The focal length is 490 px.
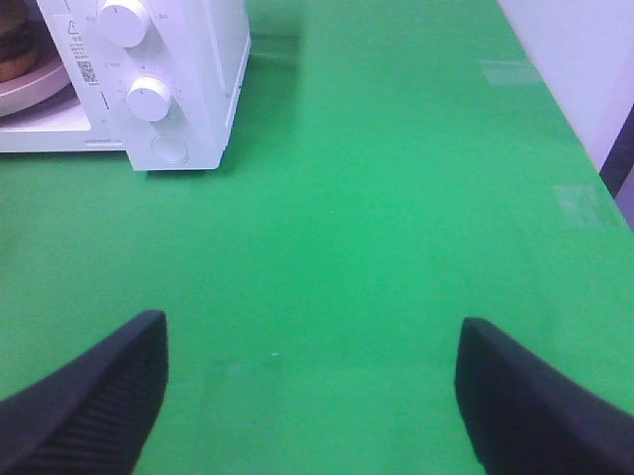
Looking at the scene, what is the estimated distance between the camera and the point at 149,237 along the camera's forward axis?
0.47 metres

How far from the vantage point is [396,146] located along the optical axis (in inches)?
21.89

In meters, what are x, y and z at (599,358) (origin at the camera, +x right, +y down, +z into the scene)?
(0.211, 0.105, 0.374)

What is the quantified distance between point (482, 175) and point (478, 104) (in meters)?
0.13

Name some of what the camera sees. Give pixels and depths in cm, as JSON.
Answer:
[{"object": "dials", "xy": [150, 97], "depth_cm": 44.1}]

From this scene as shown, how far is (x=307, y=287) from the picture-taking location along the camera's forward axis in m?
0.43

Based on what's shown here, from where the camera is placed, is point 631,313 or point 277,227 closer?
point 631,313

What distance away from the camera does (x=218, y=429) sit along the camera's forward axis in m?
0.35

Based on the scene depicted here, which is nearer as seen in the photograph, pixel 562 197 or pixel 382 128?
pixel 562 197

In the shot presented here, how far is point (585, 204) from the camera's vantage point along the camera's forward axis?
1.588ft

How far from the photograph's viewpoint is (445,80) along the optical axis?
645 millimetres

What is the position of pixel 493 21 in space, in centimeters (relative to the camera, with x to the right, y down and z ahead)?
(26.5, -29.7, 75.1)

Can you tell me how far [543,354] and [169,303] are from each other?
0.30 m

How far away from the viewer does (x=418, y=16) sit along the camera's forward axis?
0.77 metres

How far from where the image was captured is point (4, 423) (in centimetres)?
7.1

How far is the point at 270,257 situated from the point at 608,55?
0.40 meters

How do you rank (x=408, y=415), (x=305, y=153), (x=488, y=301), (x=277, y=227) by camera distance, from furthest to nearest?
(x=305, y=153), (x=277, y=227), (x=488, y=301), (x=408, y=415)

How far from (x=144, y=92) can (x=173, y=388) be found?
0.822 feet
